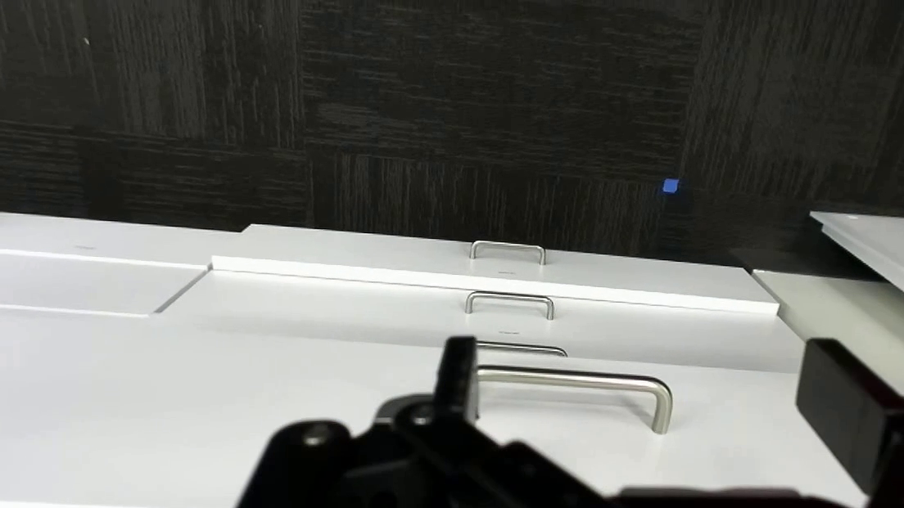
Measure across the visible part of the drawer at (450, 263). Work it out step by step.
Physical span ≈ 78.3 cm
Edges: (228, 245), (763, 289)
Apparent span = √((763 - 228)² + (289 - 245)²) = 537 px
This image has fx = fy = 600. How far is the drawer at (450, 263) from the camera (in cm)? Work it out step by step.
Depth = focal length × physical span / apparent span = 600 × 78.3 / 537 = 87.5 cm
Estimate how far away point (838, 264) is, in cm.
114.2
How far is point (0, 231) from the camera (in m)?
0.825
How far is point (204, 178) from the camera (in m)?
1.022
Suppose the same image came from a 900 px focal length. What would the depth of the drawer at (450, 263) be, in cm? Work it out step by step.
Depth = focal length × physical span / apparent span = 900 × 78.3 / 537 = 131.2 cm
